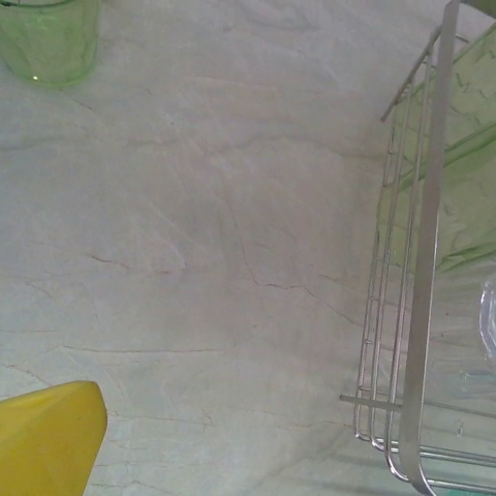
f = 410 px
The light green cup seen at [44, 38] is the destination. Which way should the dish rack seen at [444, 441] be pushed: left or right?
[A] left [B] right
A
in the photo, does the dish rack seen at [444, 441] have to go down or up to get to the light green cup seen at [44, 38]?
[A] down [B] up
B
Does a forward translation of 5 cm carry the gripper's fingertips past the point level with the dish rack seen at [444, 441]?
[A] No [B] Yes
A
